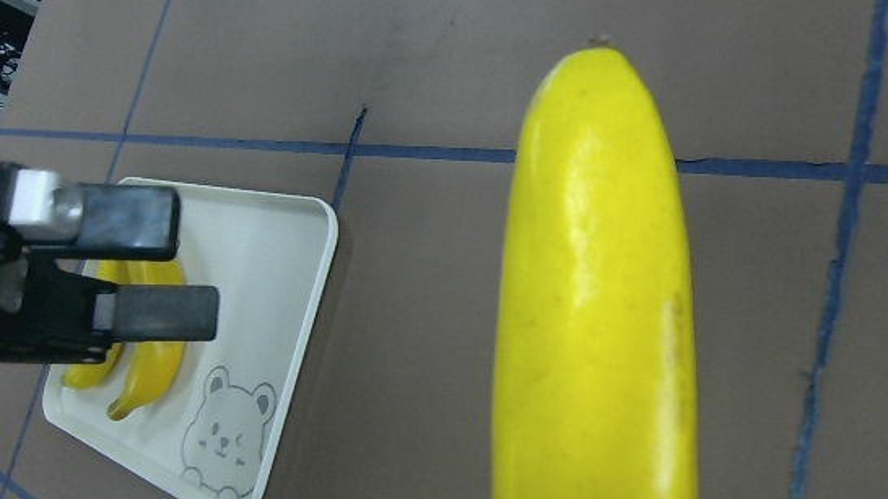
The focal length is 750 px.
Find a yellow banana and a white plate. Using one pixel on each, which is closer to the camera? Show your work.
Yellow banana: pixel (594, 470), depth ~ 12.0 cm
White plate: pixel (257, 246), depth ~ 66.7 cm
Depths: 12.0 < 66.7
Closer to the camera: yellow banana
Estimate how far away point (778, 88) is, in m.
0.431
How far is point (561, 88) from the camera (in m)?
0.153
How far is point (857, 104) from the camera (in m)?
0.403
